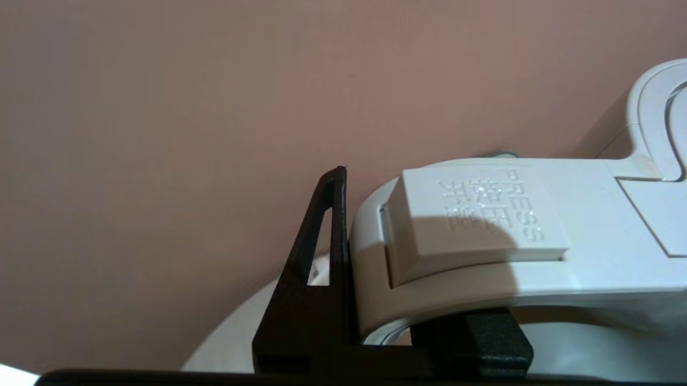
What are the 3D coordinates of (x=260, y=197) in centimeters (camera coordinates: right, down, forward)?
(-9.3, 0.0, 38.7)

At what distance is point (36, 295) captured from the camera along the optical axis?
1.250 ft

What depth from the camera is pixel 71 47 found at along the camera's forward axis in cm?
23.6

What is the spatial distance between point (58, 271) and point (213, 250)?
155 mm

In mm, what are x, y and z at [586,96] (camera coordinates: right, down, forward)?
(309, -129, 445)

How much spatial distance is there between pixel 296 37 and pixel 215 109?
9.2 centimetres

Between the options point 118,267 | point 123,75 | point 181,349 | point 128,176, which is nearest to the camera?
point 123,75

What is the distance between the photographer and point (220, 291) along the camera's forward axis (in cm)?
49.0

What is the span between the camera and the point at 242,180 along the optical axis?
0.360 metres

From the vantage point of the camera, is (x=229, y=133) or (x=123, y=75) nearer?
(x=123, y=75)

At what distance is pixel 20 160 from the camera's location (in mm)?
278

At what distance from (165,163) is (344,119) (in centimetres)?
17.3

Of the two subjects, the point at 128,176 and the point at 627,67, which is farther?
the point at 627,67

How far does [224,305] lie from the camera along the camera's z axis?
516 millimetres

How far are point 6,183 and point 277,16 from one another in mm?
264

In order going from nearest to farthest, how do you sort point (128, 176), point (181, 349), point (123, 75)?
point (123, 75) → point (128, 176) → point (181, 349)

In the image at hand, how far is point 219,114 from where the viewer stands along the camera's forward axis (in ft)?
0.993

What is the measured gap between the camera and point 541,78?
0.397 meters

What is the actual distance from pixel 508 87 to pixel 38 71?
426 mm

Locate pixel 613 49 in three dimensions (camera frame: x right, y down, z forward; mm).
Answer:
(307, -168, 397)

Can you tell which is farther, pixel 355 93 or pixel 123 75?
pixel 355 93

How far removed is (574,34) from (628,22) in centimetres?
6.8

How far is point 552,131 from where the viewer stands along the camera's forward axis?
1.577ft
